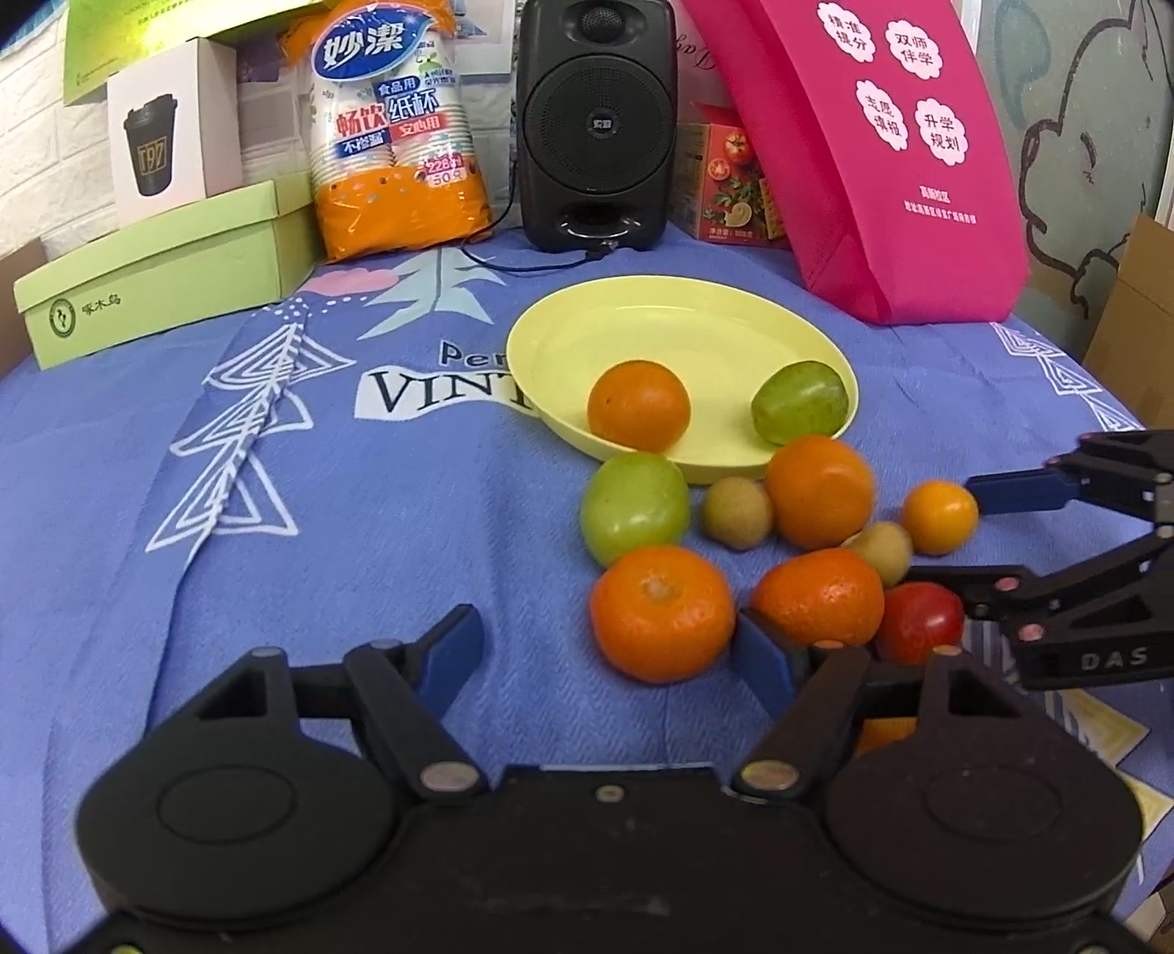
Question: For the pink bag at x=896, y=162 and the mandarin at x=661, y=613, which is farther from the camera?
A) the pink bag
B) the mandarin
Answer: A) the pink bag

Question: Is the breadth of the mandarin at x=661, y=613 smaller than 2.4 cm?
A) Yes
B) No
Answer: B) No

Question: which is nearer, the green box at x=162, y=279 or the green fruit at x=800, y=402
A) the green fruit
B) the green box
Answer: A) the green fruit

Question: depth from camera for the black speaker at x=596, y=125
A) 35 cm
B) 49 cm
Answer: A) 35 cm

Question: How far away from the viewer does the yellow plate at x=661, y=323 sit?
A) 60 cm
B) 10 cm
C) 18 cm
D) 33 cm
Answer: D) 33 cm

